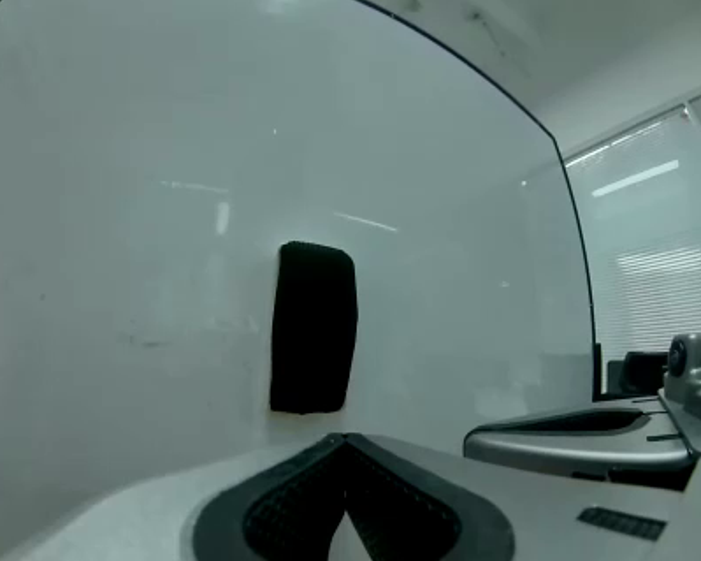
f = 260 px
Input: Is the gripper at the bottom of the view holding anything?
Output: No, nothing visible.
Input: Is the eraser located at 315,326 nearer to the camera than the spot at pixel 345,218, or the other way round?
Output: the eraser located at 315,326
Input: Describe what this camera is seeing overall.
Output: The view is mostly a large, shiny, pale board with a dark edge, and a black block-shaped object stands out against it. Dark gripper fingers show at the bottom, with a silver and black piece of equipment to the right. Window blinds are visible in the background on the right.
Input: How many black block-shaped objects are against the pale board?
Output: One.
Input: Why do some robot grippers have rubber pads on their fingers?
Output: Rubber pads add friction, so objects are less likely to slip.
